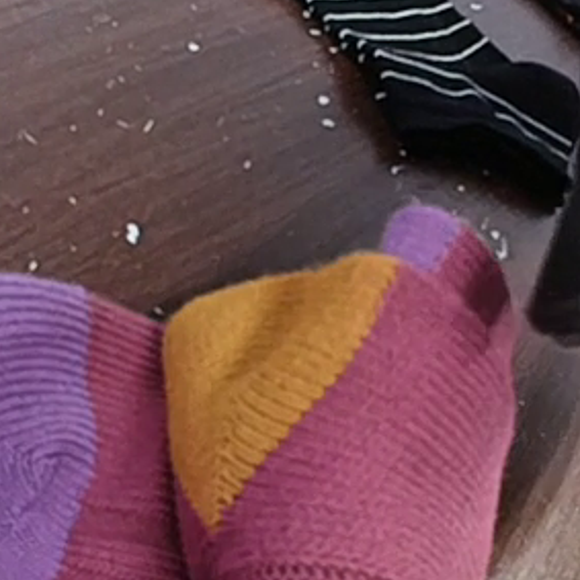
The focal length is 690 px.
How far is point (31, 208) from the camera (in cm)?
13.5
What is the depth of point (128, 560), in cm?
9.2
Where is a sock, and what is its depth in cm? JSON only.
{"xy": [343, 394], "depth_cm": 9.0}
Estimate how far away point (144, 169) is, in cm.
15.4
